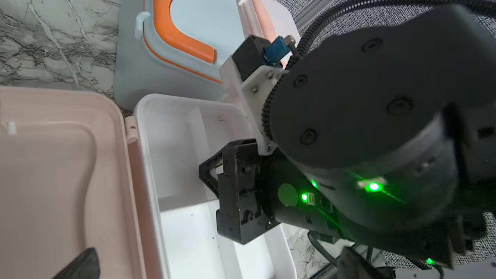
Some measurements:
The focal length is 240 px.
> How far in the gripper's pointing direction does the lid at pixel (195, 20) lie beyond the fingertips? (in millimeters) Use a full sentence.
The forward offset of the lid at pixel (195, 20) from the gripper's fingertips along the tool axis is 251mm.
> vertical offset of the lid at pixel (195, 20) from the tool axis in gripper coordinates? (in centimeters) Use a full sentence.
The up/down offset of the lid at pixel (195, 20) from the tool axis, in the end effector's frame, is 6cm up.
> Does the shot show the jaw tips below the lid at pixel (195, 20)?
Yes.
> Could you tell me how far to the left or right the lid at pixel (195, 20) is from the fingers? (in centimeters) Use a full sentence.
The side-to-side move that centers the gripper on the lid at pixel (195, 20) is 2cm left.
